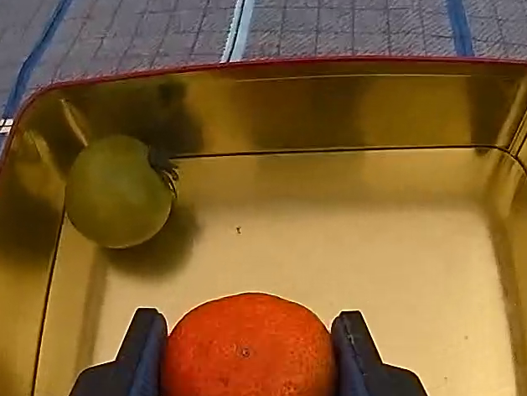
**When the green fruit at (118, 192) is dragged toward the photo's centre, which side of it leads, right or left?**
right

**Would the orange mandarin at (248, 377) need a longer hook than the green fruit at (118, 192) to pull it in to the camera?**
no

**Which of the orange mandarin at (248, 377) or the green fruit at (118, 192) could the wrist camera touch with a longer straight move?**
the green fruit

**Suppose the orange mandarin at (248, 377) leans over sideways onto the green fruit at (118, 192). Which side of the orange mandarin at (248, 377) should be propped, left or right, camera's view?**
left

